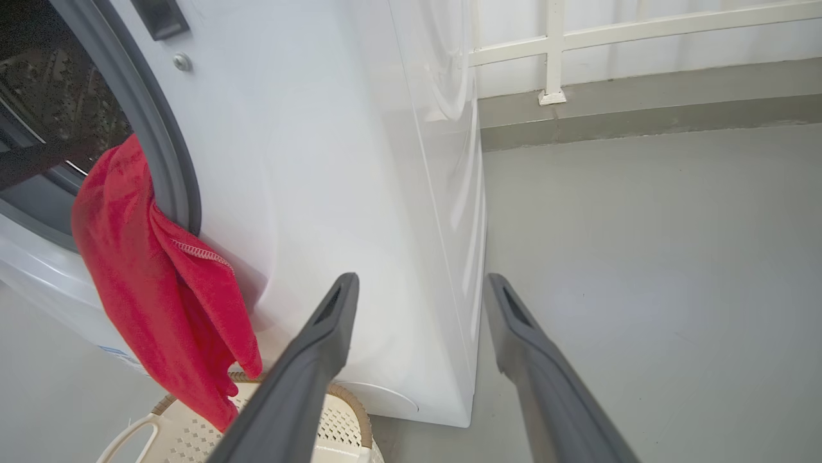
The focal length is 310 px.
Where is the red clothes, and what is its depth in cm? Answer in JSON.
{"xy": [161, 290], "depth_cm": 24.5}
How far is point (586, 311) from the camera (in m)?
0.507
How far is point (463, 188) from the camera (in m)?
0.354
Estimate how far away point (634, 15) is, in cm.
81.4
